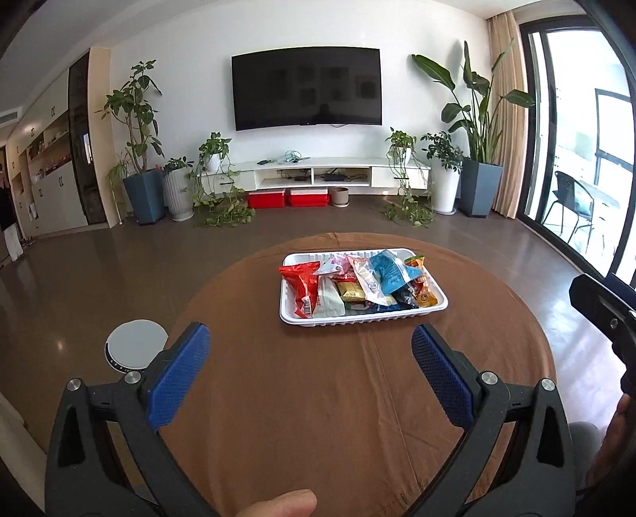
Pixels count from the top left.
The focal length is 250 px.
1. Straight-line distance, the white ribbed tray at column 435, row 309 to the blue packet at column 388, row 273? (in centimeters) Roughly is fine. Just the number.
11
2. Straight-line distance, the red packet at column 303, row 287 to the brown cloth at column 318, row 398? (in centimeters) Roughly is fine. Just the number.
19
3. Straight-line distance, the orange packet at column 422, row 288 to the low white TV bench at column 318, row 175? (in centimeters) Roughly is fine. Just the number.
211
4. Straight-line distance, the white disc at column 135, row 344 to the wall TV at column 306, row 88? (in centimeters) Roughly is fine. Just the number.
219
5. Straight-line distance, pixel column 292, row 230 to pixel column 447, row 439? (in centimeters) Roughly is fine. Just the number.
178
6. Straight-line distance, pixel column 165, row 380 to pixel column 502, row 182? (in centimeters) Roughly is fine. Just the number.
326
